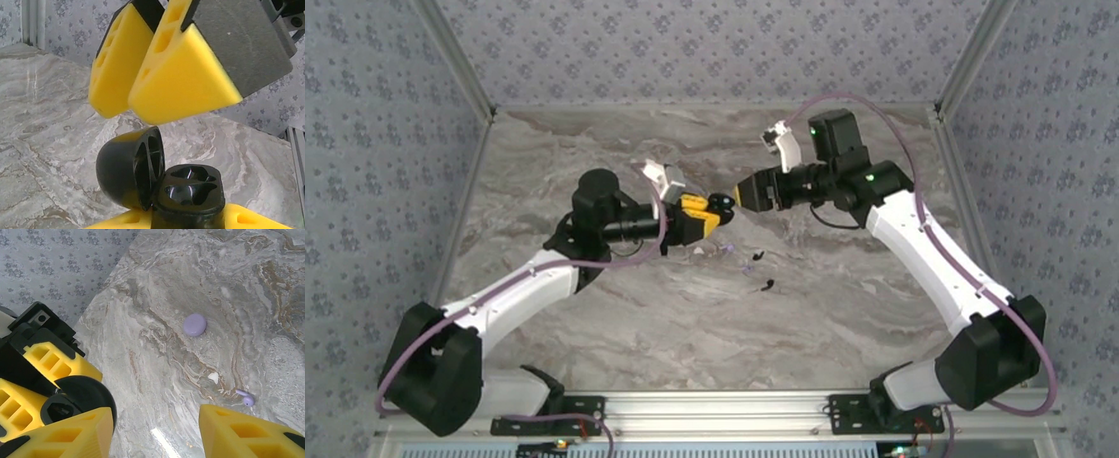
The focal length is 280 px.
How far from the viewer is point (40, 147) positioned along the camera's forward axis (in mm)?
467

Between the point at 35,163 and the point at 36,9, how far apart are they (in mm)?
495

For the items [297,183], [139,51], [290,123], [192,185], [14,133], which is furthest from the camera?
[290,123]

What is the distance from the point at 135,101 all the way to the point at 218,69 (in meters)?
0.033

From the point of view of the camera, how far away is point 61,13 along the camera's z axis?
2.525ft

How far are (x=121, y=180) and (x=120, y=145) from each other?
11 mm

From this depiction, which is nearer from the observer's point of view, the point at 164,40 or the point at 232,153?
the point at 164,40

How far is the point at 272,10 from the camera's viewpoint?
11.8 centimetres

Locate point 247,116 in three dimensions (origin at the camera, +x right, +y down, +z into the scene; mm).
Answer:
(252, 6, 732)

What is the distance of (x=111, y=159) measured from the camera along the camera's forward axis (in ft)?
0.281

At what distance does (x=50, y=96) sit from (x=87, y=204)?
273mm

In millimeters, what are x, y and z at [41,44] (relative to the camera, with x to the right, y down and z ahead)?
(-308, -196, 826)

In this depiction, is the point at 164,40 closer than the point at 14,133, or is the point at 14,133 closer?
the point at 164,40

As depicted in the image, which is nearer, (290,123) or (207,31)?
(207,31)

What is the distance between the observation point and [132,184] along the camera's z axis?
0.081 metres

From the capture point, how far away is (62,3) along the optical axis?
0.754m

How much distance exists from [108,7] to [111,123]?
1.077 feet

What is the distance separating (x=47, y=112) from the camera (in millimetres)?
542

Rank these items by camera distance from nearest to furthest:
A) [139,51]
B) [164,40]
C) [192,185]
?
[192,185]
[164,40]
[139,51]

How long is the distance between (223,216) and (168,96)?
0.048 meters

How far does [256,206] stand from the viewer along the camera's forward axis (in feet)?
1.495

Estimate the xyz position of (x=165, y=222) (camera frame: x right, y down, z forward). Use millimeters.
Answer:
(3, 28, 73)

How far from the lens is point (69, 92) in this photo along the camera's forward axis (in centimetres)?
61.7
